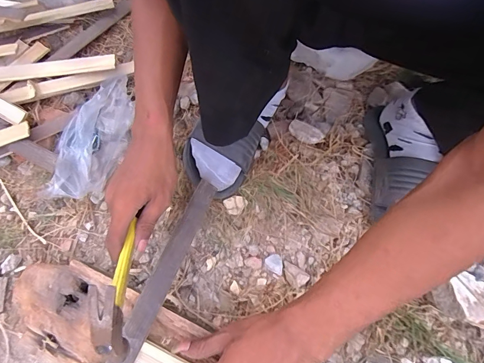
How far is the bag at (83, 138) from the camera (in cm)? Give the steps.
Opposite edges: (124, 75), (68, 198)
Real size ≈ 19.9 cm
Size in pixels = √((124 - 68)² + (198 - 75)²) = 135 px
Focal length ≈ 340 px
Depth = focal length · real size / size in pixels = 340 · 19.9 / 135 = 50.1 cm
